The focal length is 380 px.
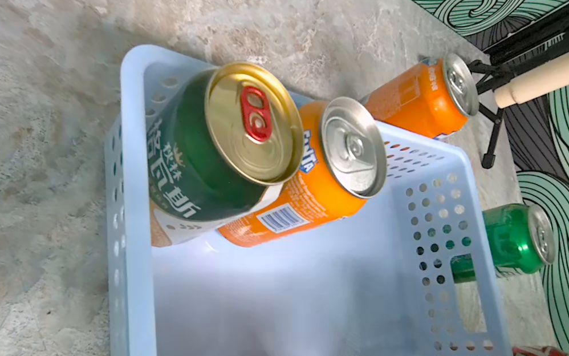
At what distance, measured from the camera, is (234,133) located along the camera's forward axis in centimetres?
16.5

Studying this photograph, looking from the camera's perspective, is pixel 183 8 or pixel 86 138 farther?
pixel 183 8

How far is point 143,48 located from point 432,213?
32.8 cm

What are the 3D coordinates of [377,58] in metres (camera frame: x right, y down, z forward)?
(0.115, -0.138, 0.521)

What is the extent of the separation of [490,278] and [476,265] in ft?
0.051

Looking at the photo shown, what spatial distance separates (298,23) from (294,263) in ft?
0.797

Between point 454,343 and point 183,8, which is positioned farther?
point 454,343

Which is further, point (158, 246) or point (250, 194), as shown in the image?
point (158, 246)

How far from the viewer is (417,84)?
0.347 m

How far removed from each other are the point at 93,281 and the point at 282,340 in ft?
0.480

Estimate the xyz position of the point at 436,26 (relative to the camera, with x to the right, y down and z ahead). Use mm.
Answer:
(242, -224, 678)

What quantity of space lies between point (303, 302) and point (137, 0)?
25.5 centimetres

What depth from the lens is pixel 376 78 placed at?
0.505 metres

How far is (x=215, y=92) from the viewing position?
0.547 feet

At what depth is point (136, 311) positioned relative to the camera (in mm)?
146

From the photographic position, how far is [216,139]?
15.6 centimetres

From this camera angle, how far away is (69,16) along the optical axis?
253 mm

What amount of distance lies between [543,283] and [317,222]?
28.20 inches

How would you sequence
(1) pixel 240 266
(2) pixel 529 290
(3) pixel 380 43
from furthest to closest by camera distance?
(2) pixel 529 290 > (3) pixel 380 43 > (1) pixel 240 266

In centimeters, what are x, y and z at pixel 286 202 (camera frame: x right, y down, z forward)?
(0.0, 1.4, 21.7)

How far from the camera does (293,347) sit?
0.291 metres

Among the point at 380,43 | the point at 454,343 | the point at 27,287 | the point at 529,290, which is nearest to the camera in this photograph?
the point at 27,287

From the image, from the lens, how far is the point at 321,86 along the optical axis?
422mm
